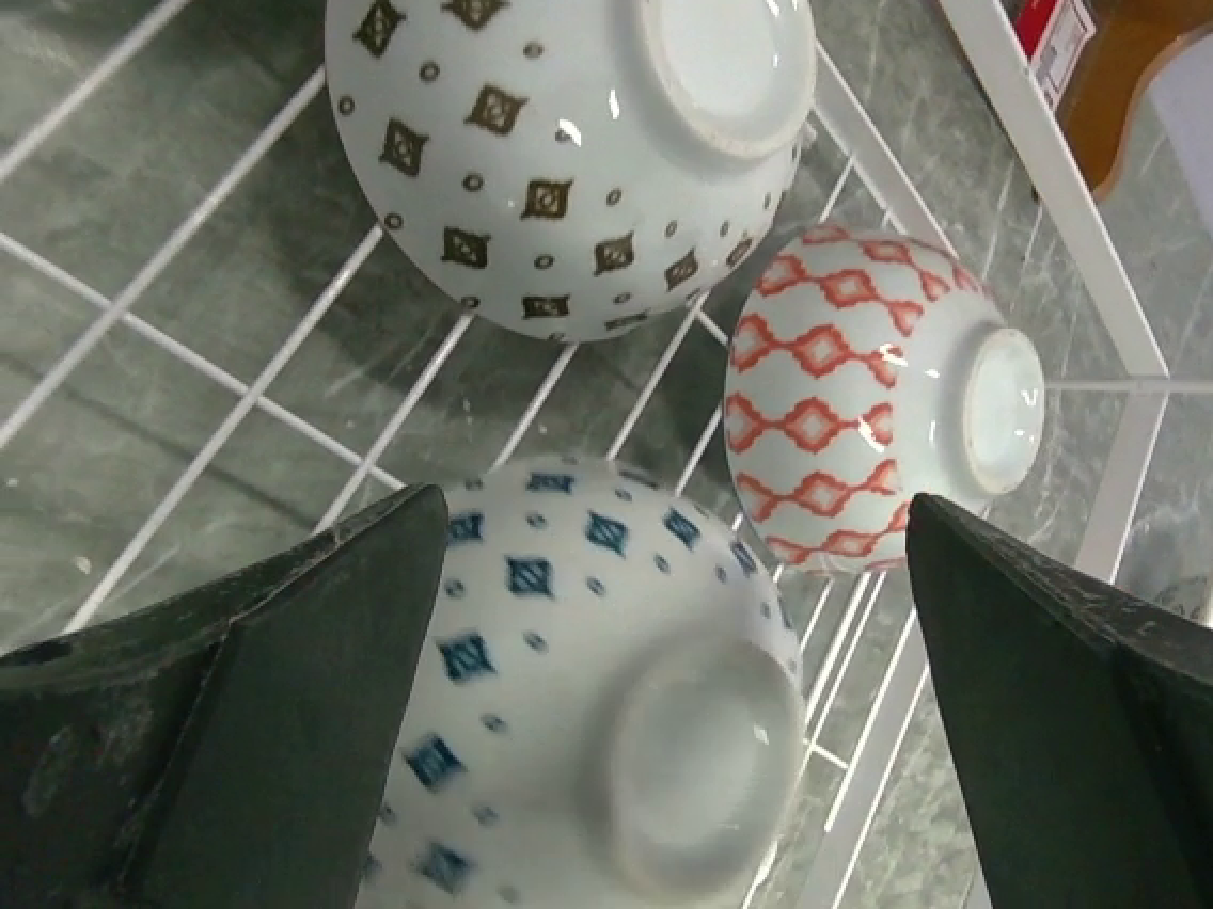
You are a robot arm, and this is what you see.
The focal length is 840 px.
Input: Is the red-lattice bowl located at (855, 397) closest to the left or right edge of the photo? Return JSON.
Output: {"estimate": "right"}
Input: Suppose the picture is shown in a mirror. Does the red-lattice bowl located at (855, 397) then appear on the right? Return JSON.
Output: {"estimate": "no"}
